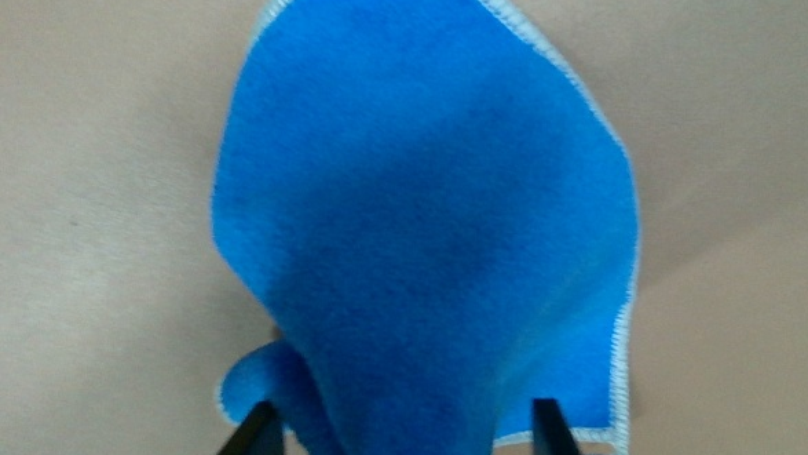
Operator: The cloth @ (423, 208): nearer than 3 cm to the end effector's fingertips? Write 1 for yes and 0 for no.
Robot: 0
